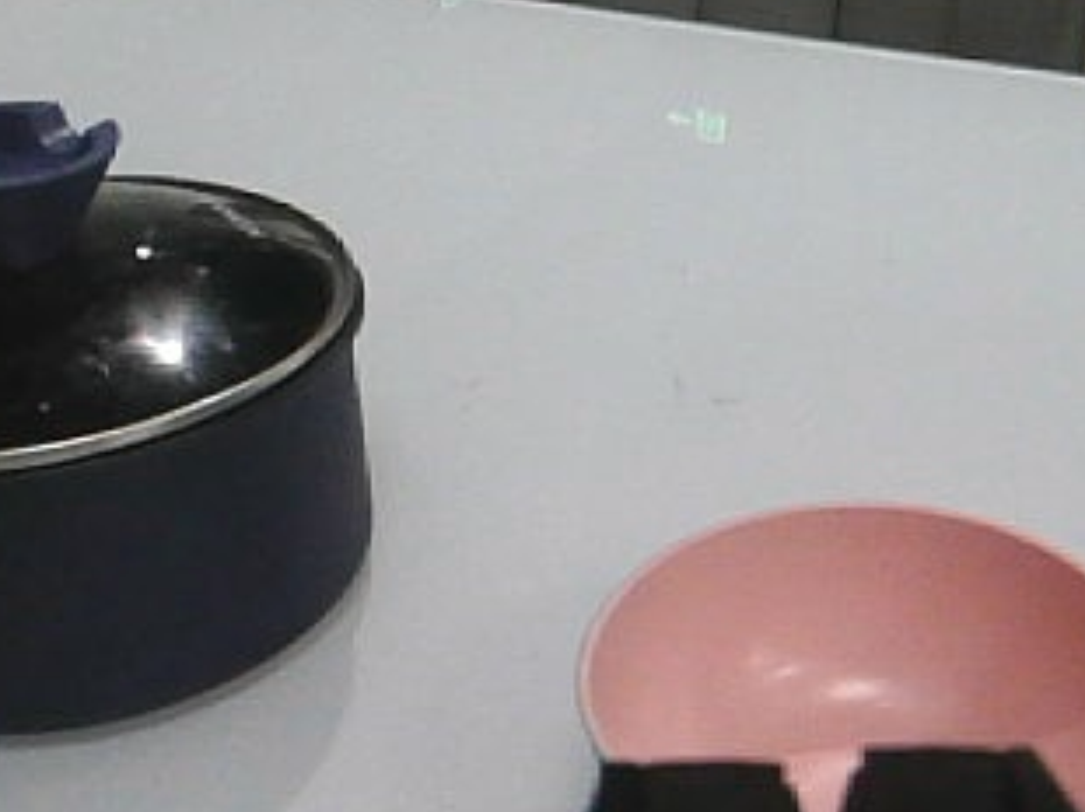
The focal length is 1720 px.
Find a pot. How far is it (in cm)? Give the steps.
Location: (33, 411)
Opposite edges: (21, 103), (21, 729)
Span in the image = 729 - 103 = 626 px
Physical span ~ 16.7 cm
Depth = focal length * physical span / span in the image = 1720 * 16.7 / 626 = 45.9 cm
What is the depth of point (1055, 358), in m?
0.651
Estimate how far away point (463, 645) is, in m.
0.493
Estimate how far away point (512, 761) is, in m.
0.452
